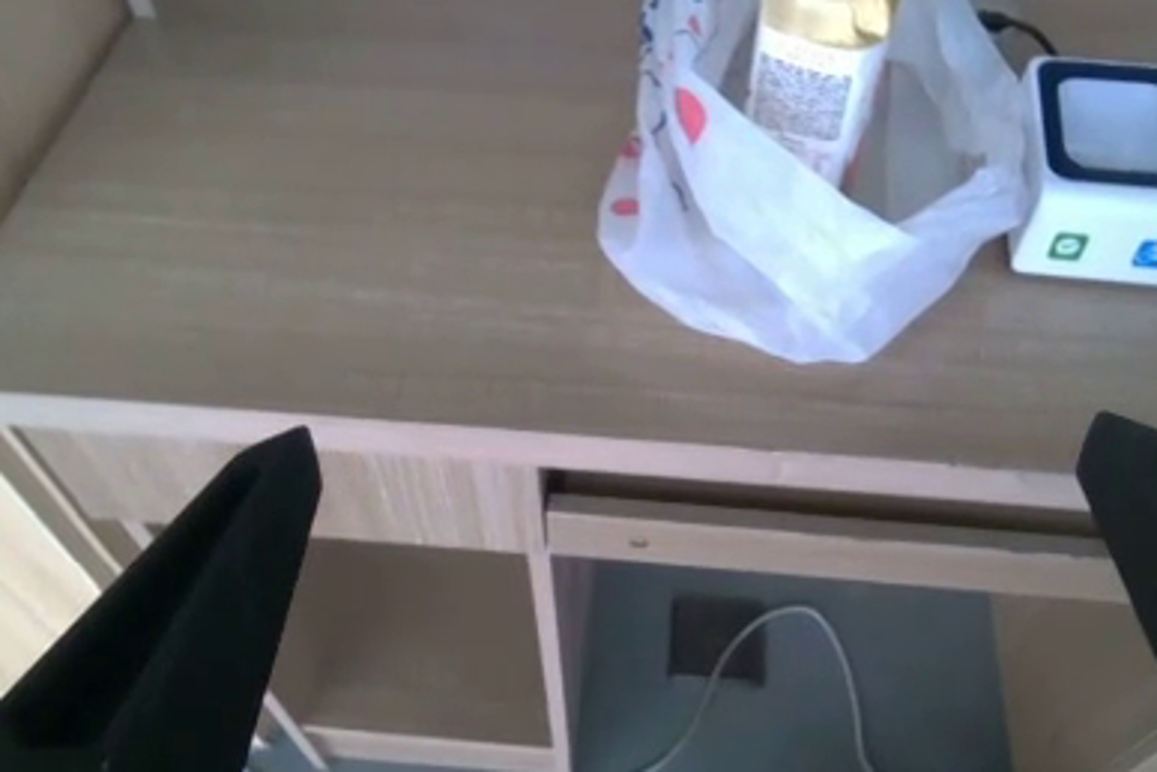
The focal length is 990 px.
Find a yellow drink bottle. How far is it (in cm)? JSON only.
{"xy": [814, 46], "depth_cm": 44.7}
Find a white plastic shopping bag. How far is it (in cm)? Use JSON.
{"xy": [799, 240], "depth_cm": 44.1}
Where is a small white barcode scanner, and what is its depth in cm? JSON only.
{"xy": [1119, 166], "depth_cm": 49.9}
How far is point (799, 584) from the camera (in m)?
1.22
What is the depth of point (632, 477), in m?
0.56
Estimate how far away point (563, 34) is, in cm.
65.6
